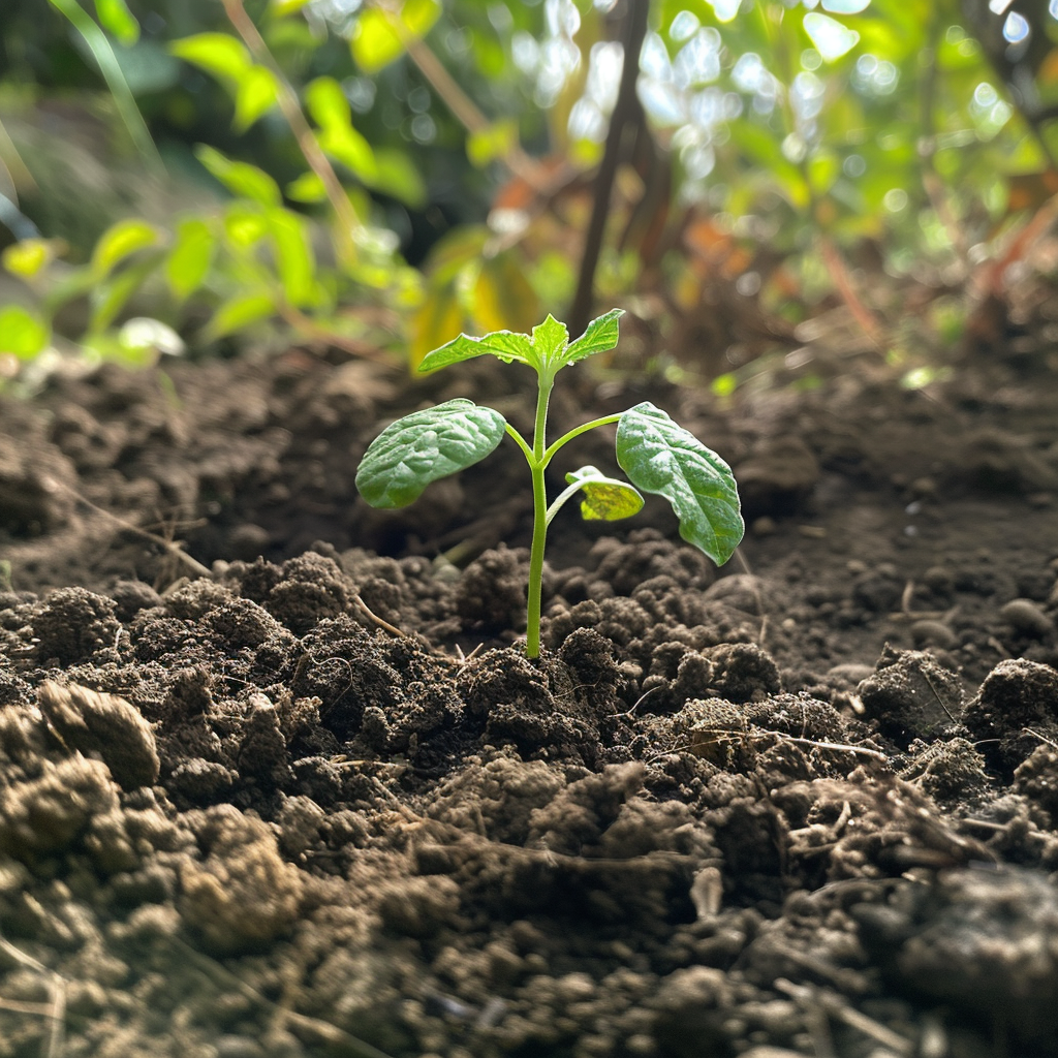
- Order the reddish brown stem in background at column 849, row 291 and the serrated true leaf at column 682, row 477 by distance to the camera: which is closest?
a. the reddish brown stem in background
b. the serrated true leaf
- b. the serrated true leaf
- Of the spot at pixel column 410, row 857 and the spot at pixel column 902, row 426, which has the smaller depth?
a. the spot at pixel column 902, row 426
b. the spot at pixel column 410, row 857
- b. the spot at pixel column 410, row 857
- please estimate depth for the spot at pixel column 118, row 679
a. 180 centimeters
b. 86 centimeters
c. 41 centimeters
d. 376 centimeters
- c. 41 centimeters
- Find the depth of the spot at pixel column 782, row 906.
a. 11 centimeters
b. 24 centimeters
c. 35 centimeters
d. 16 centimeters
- c. 35 centimeters
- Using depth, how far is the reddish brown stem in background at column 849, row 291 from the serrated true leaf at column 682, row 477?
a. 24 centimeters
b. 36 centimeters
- b. 36 centimeters
